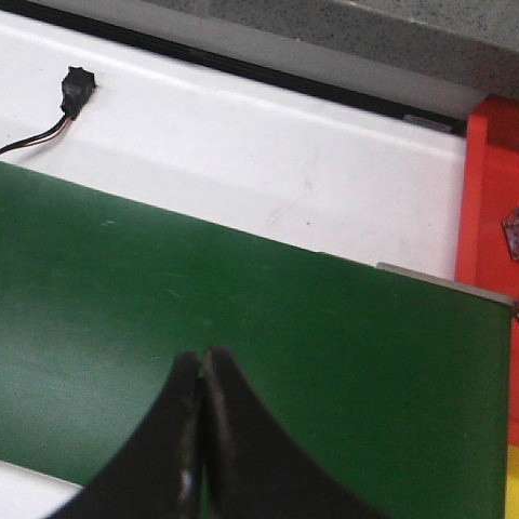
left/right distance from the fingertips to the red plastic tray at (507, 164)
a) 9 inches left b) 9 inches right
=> b
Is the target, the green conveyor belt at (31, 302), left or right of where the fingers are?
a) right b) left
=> b
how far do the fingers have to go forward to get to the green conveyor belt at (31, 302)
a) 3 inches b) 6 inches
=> b
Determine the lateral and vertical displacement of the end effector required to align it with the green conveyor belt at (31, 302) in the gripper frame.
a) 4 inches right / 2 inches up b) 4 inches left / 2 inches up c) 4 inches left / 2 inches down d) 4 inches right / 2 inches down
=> c
